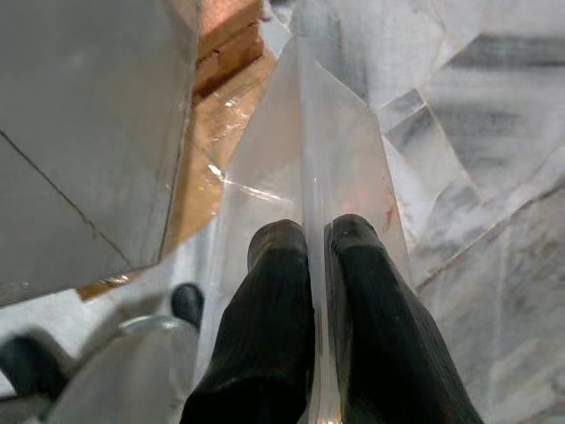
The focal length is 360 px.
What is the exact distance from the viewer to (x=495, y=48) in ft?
2.644

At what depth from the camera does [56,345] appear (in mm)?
638

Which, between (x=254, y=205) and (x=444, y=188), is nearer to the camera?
(x=254, y=205)

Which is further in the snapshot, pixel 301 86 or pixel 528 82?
pixel 528 82

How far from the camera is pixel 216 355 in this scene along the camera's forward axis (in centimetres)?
6.0

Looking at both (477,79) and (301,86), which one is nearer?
(301,86)

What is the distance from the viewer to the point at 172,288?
66.8 centimetres

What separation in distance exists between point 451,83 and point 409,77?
0.101 m

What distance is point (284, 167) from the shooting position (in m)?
0.154

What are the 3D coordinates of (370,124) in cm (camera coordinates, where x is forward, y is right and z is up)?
(17.6, 4.3, 4.2)

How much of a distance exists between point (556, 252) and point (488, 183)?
22.2 cm

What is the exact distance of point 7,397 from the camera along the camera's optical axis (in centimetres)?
58.2

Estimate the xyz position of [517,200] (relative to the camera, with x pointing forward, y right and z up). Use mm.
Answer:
(787, 522, 19)

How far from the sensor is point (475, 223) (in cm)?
76.9

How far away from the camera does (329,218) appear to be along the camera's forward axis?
0.310ft

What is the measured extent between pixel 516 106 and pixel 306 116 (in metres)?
0.894

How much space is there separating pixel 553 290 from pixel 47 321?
1.041 meters

